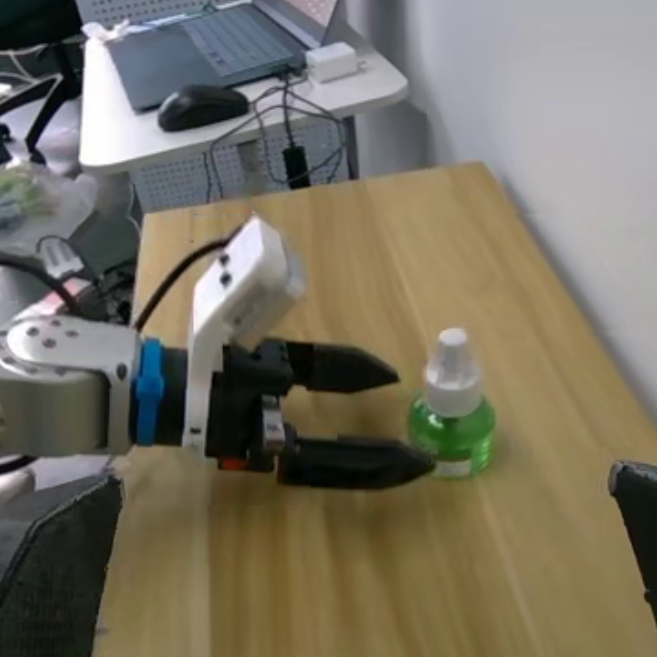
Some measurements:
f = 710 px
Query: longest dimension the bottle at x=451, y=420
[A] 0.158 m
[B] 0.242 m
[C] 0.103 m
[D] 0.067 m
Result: [D] 0.067 m
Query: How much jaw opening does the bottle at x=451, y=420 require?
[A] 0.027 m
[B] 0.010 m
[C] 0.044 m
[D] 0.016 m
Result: [C] 0.044 m
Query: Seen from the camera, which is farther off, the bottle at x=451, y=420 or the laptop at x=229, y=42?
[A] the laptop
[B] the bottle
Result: [A] the laptop
